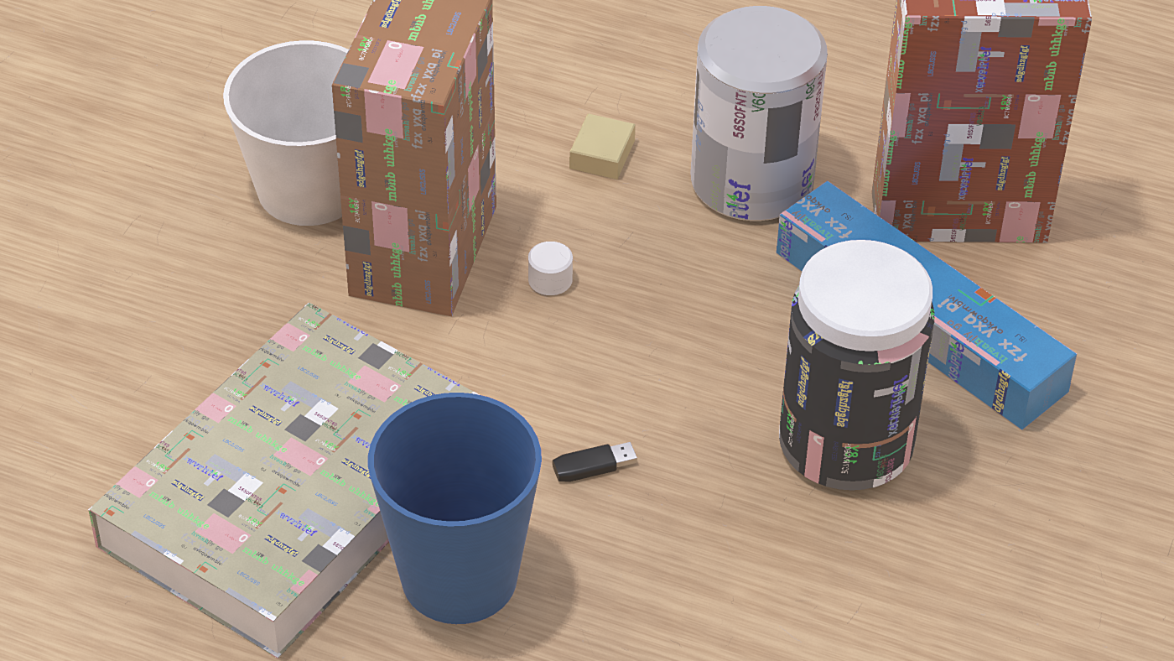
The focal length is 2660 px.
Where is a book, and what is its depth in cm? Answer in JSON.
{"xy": [269, 481], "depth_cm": 139.4}
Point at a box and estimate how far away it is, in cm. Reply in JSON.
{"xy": [978, 117], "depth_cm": 149.0}
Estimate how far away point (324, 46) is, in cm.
155.9
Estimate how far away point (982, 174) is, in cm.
152.3
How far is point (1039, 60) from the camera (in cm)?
145.9
